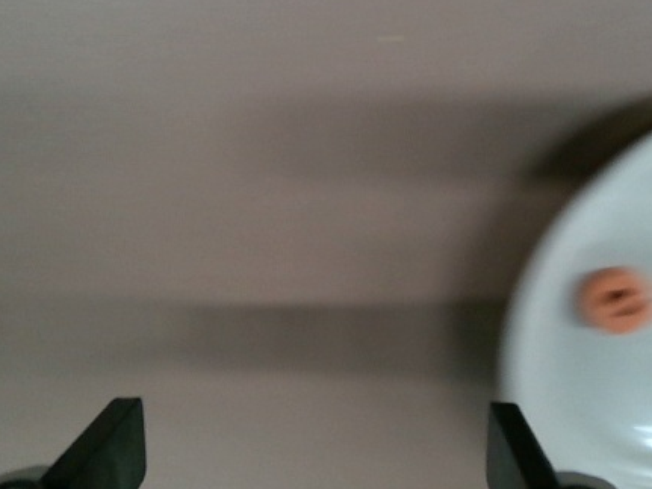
How far does pixel (421,421) lie from the point of view of this shot, in cm? A rough figure will do. Say it as you would aloud.
Answer:
Twenty-five centimetres
How far does pixel (282,426) lie from the point of view of this shot, in cm? A rough figure will do. Say it as you would aloud.
Answer:
Twenty-six centimetres
How far does pixel (648,206) lie from the point of view of this shot, in cm? A rough figure will do. Say it as you would aloud.
Answer:
Twenty-one centimetres
How far does pixel (74,17) lie from the point of view of this shot, in cm? A rough figure will do. Say it as you would aloud.
Answer:
Twenty centimetres
How far does pixel (475,438) lie from the point of view of this shot, in cm? A rough figure will do. Say it as you would aloud.
Answer:
Twenty-six centimetres
How far does pixel (204,106) lie from the point of view of this shot, in cm? A rough figure will do. Say it as you would aloud.
Answer:
Twenty-one centimetres
Tell me if pixel (457,79) is beyond 50 centimetres from the camera. True or false?
Answer:
False
Measure pixel (282,426) to pixel (204,106), straight line. Give it in cm. A rough figure will do. Say it as you would aloud.
Answer:
Fourteen centimetres
